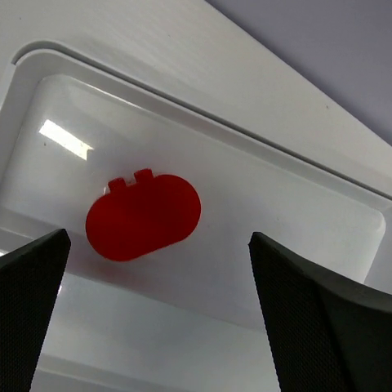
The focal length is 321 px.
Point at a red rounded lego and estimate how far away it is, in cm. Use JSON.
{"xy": [143, 216], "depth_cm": 16.9}
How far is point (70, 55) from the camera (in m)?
0.17
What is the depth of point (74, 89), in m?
0.18
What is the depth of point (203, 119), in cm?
19.0
